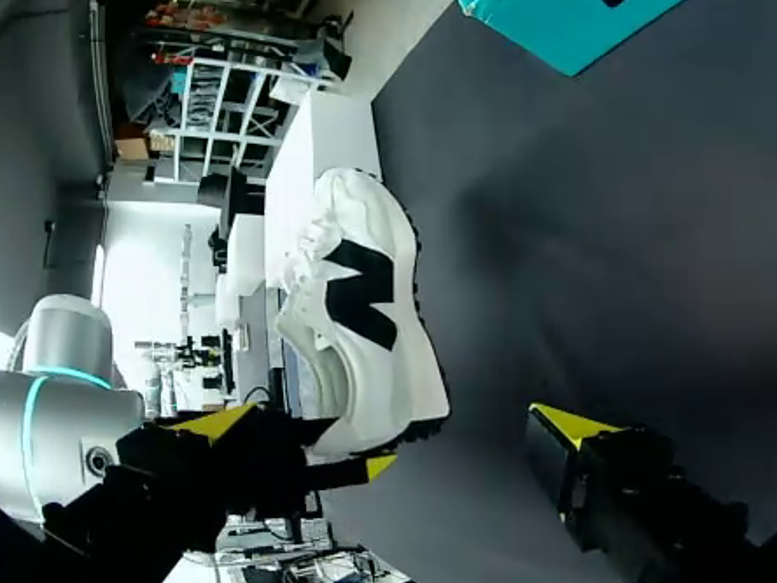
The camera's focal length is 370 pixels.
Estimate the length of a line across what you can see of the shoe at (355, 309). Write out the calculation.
Real size ≈ 12.8 cm
Endpoints: (275, 325), (414, 298)
Size in pixels = √((414 - 275)² + (325 - 298)²) = 142 px
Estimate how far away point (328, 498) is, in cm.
91.3
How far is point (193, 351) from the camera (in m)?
1.57
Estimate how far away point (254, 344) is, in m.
1.81
